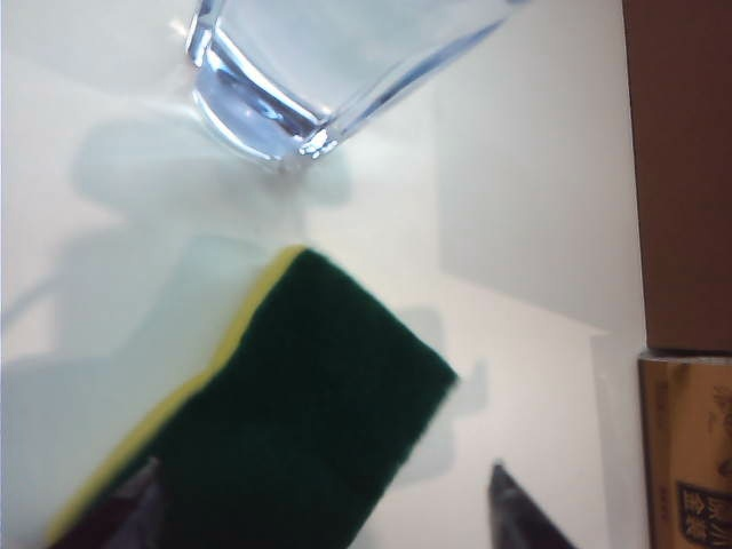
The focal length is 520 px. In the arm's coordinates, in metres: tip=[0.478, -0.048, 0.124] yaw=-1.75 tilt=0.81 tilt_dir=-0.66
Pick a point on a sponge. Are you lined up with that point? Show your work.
Sponge: at (299, 400)
Spot straight below the gripper: (237, 436)
Gap right in the picture ≈ 0.019 m
Gap up in the picture ≈ 0.011 m
Picture right, in the arm's axes = (cos(yaw), sin(yaw)) = (cos(-1.75), sin(-1.75)) = (-0.178, -0.984)
Picture up, in the arm's axes = (-sin(yaw), cos(yaw)) = (0.984, -0.178)
Move = gap right * picture right + gap up * picture up = 0.019 * (-0.178, -0.984) + 0.011 * (0.984, -0.178) = (0.007, -0.021) m
Target = tip + move = (0.478, -0.048) + (0.007, -0.021) = (0.485, -0.069) m
Distance to move = sqrt(0.007^2 + (-0.021)^2) = 0.022 m
Lined up (within 0.02 m)? 0.022 >= 0.02, so no
